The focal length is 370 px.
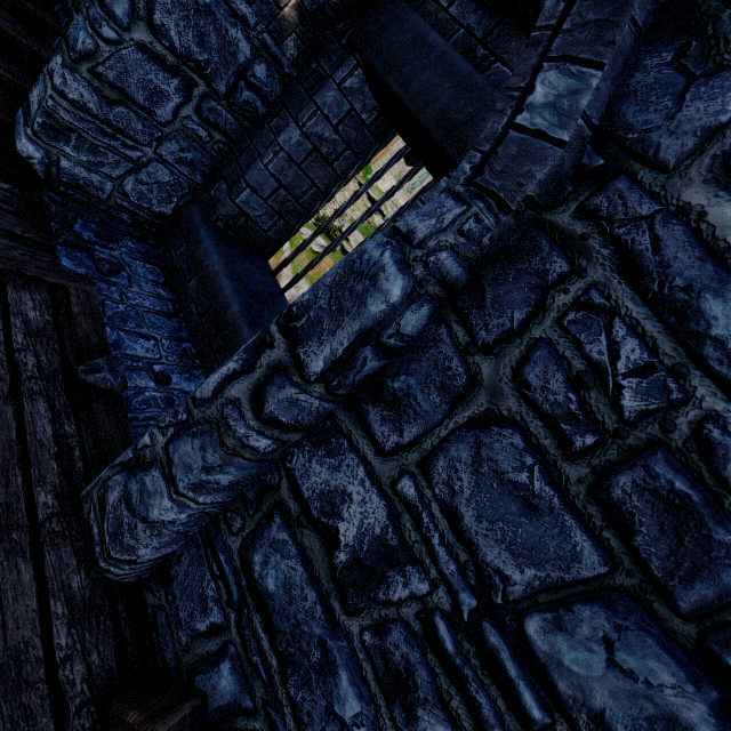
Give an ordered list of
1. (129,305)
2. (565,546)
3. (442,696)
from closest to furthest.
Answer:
(565,546) → (442,696) → (129,305)

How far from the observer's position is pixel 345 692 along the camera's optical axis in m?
1.38

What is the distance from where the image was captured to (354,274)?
1288mm

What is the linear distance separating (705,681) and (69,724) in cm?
232

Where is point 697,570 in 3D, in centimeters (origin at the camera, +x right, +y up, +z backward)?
(88, -54, -97)

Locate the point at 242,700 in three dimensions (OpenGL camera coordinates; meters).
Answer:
(-0.54, -1.47, -1.60)

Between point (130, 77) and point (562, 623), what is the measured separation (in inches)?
168

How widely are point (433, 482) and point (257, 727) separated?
4.37 feet

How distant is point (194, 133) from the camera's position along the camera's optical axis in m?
3.40

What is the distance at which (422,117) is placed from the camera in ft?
8.50

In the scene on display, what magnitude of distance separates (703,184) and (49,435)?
3134mm

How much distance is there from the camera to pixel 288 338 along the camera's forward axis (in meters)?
1.39

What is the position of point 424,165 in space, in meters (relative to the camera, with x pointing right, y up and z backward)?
(0.49, 1.68, -3.07)

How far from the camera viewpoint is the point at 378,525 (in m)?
1.40

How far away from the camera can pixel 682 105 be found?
1.11 metres

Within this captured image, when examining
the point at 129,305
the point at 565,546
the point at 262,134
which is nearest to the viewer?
the point at 565,546

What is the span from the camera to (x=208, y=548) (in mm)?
1805

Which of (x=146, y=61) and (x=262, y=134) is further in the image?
(x=262, y=134)

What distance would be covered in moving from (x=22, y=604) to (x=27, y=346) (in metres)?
1.48

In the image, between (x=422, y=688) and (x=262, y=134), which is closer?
(x=422, y=688)

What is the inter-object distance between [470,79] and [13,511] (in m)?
3.64

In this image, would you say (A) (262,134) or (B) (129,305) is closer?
(B) (129,305)

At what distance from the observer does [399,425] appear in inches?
55.6
